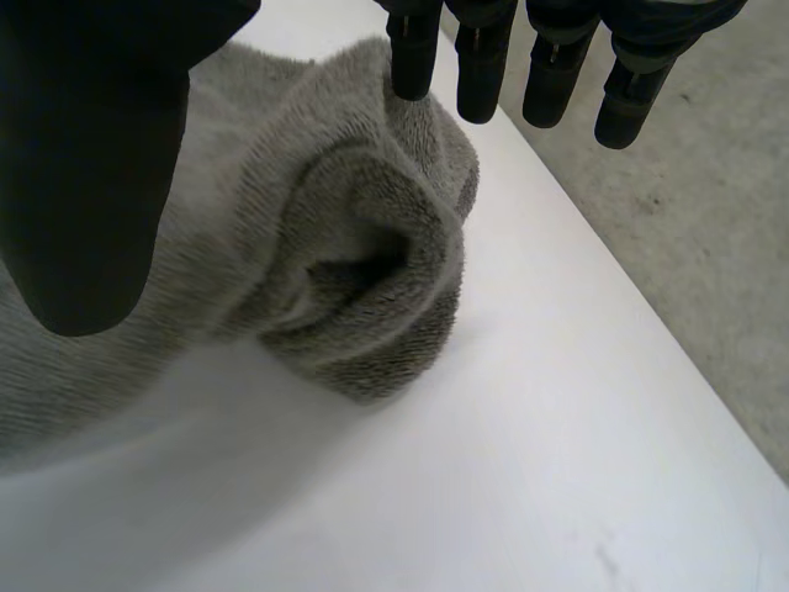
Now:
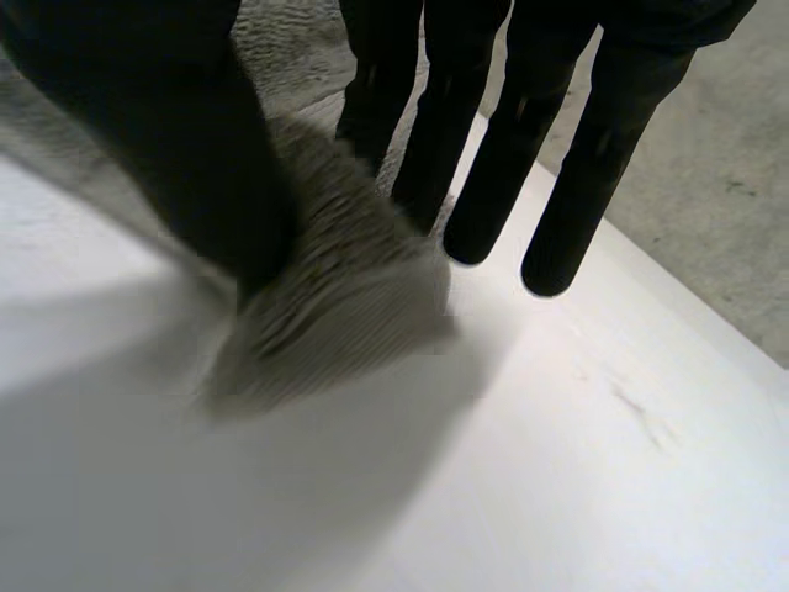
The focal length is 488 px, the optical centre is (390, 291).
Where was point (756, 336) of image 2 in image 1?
[786, 472]
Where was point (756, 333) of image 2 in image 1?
[786, 470]
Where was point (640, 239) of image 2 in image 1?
[694, 353]
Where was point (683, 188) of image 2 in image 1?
[747, 318]
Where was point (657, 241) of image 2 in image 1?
[710, 358]
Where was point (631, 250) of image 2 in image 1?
[681, 364]
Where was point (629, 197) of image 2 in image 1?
[692, 312]
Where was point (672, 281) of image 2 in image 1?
[714, 401]
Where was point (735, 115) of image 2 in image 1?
out of view
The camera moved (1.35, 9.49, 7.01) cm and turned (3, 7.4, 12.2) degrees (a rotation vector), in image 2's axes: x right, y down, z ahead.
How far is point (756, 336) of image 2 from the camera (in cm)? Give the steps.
Same point in image 1: (786, 472)
Lens distortion: small
Without the rotation = (786, 472) rotated by (-3, -7.4, -12.2) degrees = (725, 408)
Disparity in y = 408 − 336 = 72 px
Pixels from centre = 408 − 291 = 117 px
Depth = (focal length × move down − pixels from centre × move ahead) ÷ disparity = (488 × 9.49 − 117 × 7.01) ÷ 72 = (4631.12 − 820.17) ÷ 72 = 3810.95 ÷ 72 = 52.9 cm
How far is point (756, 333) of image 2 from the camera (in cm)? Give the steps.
Same point in image 1: (786, 470)
Lens distortion: small
Without the rotation = (786, 470) rotated by (-3, -7.4, -12.2) degrees = (724, 406)
Disparity in y = 406 − 333 = 73 px
Pixels from centre = 406 − 291 = 115 px
Depth = (focal length × move down − pixels from centre × move ahead) ÷ disparity = (488 × 9.49 − 115 × 7.01) ÷ 73 = (4631.12 − 806.15) ÷ 73 = 3824.97 ÷ 73 = 52.4 cm
